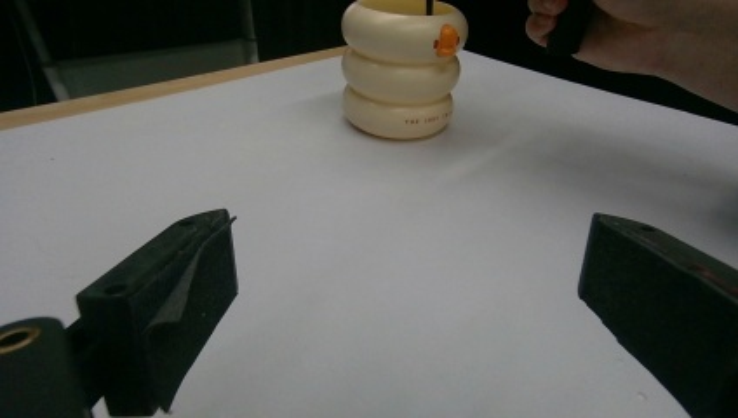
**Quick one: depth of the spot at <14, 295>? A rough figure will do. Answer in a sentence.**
That's 7 inches.

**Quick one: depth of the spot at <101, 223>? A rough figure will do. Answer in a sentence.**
That's 9 inches.

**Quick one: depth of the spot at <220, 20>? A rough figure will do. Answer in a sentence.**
That's 64 inches.

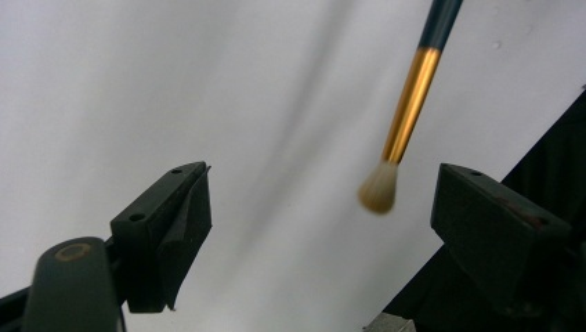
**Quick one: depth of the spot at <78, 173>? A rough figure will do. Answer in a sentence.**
That's 7 inches.

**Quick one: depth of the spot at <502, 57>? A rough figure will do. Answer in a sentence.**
That's 6 inches.

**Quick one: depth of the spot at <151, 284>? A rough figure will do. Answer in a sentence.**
That's 3 inches.

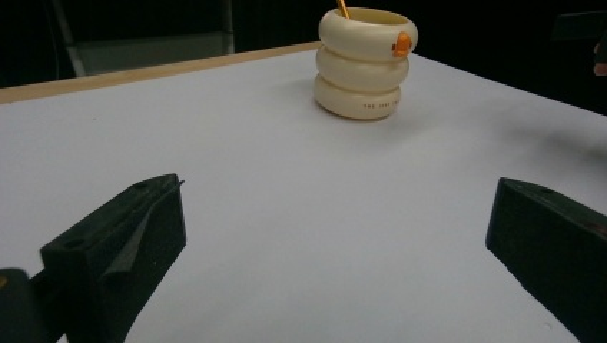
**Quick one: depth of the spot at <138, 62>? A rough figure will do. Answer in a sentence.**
That's 62 inches.

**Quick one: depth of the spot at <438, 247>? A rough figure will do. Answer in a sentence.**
That's 8 inches.

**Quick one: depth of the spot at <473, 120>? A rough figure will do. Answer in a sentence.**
That's 15 inches.

